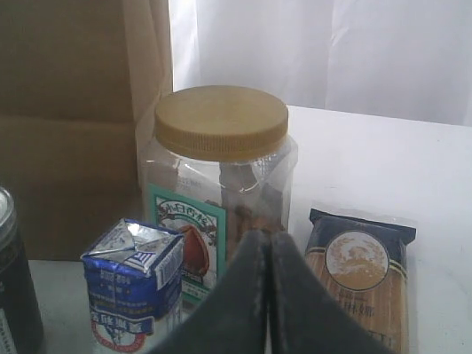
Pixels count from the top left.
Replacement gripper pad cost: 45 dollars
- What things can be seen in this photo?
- Clear jar with tan lid, blue and silver package, brown packet, dark cylindrical item, brown cardboard-like object, blurry dark shape
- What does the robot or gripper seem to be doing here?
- It seems to be reaching toward a group of packaged items on a light surface.
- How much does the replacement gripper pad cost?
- 45 dollars
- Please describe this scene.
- Several packaged items stand on a light surface, including a clear jar with a tan lid, a small blue and silver package, and a flat brown packet with a dark top. A dark cylindrical item is partly visible at the left edge, and something brown like cardboard stands behind. A blurry dark shape rises from the bottom of the view, in front of a pale background.
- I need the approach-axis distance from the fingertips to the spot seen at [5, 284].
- 10.5 centimetres
